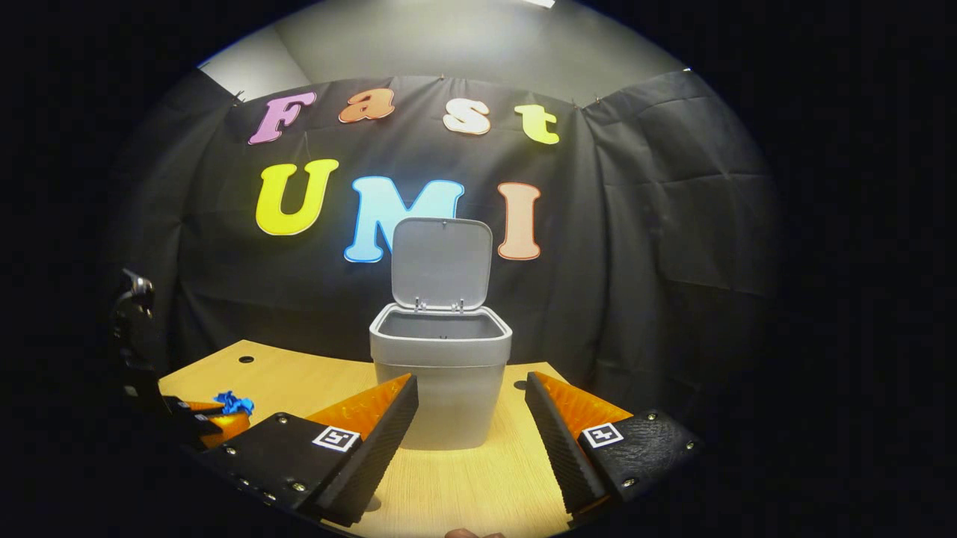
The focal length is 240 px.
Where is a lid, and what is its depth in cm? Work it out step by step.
Location: (440, 261)
Opposite edges: (391, 262), (490, 266)
Span in the image = sqrt((490 - 391)**2 + (266 - 262)**2) = 99 px
Actual span ~ 19.4 cm
Depth = focal length * actual span / span in the image = 240 * 19.4 / 99 = 47.0 cm
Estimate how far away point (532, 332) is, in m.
0.824
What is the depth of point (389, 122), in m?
0.649
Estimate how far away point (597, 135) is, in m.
0.845
